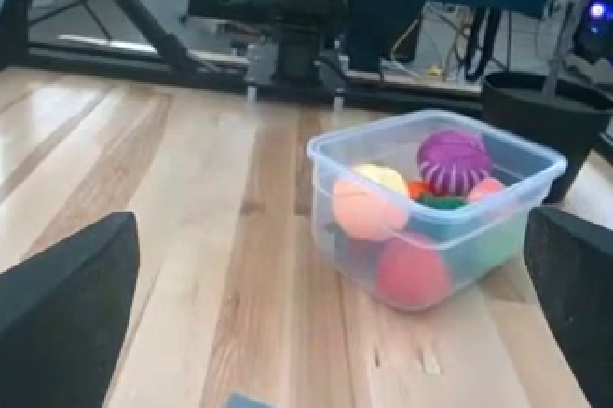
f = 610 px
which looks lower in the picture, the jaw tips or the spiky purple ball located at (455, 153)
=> the jaw tips
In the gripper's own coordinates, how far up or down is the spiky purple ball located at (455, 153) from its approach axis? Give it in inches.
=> down: 4.8
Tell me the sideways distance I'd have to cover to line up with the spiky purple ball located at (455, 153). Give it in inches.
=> right: 4.9
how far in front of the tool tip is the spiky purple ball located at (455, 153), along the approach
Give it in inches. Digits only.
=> 12.8
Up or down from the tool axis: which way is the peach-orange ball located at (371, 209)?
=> down
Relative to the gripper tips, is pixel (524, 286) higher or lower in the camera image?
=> lower
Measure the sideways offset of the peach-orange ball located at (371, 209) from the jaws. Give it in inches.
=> right: 1.9
